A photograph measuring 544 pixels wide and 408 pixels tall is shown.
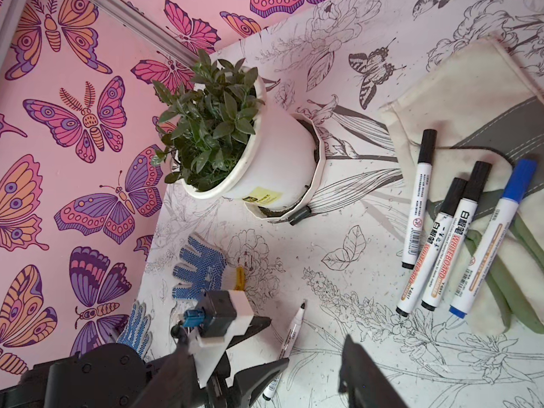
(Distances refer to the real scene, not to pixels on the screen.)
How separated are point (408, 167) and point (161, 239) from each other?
57.4cm

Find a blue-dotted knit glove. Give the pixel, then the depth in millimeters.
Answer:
[200,267], 554 millimeters

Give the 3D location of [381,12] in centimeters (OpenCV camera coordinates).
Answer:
(15.5, -25.5, 41.0)

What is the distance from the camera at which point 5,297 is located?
1.993 feet

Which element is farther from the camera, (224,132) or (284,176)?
(284,176)

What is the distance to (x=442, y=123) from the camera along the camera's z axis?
0.314 meters

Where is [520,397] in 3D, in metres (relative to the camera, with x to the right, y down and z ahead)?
(0.194, 0.142, 0.235)

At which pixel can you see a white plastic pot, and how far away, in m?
(276, 160), 0.355 m

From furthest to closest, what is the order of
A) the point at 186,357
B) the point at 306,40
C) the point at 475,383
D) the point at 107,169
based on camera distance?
the point at 107,169, the point at 306,40, the point at 475,383, the point at 186,357

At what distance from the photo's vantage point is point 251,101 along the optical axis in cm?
30.2

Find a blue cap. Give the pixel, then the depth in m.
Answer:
[521, 178], 0.248 m

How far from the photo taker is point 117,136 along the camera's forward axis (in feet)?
2.366

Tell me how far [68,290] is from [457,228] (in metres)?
0.798

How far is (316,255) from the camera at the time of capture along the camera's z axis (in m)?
0.391

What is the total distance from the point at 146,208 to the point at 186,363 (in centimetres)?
77.3

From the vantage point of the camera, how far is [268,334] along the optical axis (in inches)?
16.36

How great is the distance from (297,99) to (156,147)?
47.9 centimetres

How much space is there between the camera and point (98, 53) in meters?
0.675

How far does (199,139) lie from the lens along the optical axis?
305 mm

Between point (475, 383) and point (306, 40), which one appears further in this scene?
point (306, 40)
